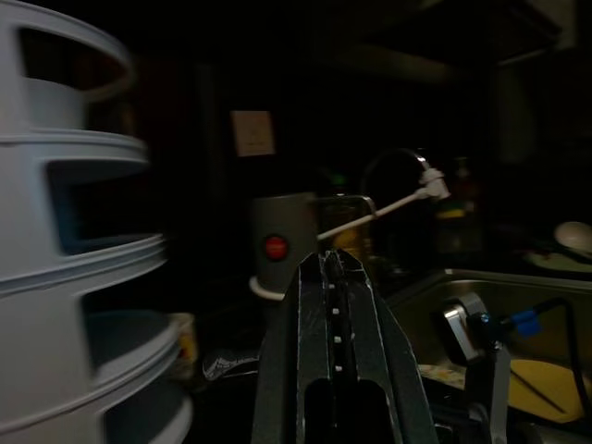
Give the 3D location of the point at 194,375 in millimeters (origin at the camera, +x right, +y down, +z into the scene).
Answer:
(-147, 227, 535)

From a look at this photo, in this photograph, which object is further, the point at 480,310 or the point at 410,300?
the point at 410,300

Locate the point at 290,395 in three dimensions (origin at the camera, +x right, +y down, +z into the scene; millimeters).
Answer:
(-1, 32, 66)

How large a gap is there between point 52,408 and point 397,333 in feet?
1.059

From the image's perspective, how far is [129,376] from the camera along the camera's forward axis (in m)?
0.330

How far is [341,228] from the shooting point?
0.726 metres

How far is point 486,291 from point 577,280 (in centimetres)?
18.1

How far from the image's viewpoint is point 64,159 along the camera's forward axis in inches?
12.03

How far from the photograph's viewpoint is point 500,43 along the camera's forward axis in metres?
1.038

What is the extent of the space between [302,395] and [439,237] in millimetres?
1095

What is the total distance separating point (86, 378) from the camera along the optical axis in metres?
0.303

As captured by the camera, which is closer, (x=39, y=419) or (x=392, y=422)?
(x=392, y=422)

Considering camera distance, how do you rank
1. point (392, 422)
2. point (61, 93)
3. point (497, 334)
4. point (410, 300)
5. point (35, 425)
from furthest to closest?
point (410, 300) → point (61, 93) → point (35, 425) → point (497, 334) → point (392, 422)

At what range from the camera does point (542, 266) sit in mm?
852

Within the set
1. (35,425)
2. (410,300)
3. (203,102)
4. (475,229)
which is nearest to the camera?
(35,425)

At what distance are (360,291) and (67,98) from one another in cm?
40.2

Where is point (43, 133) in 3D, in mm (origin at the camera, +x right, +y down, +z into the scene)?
(-200, -65, 296)

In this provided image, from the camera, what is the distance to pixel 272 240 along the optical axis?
61.6cm

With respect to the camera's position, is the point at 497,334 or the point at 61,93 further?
the point at 61,93

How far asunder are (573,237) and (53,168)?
1.096 m

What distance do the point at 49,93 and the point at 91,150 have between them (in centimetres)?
7.4

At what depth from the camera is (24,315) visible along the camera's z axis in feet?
0.918

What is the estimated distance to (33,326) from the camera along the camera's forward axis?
0.283 metres
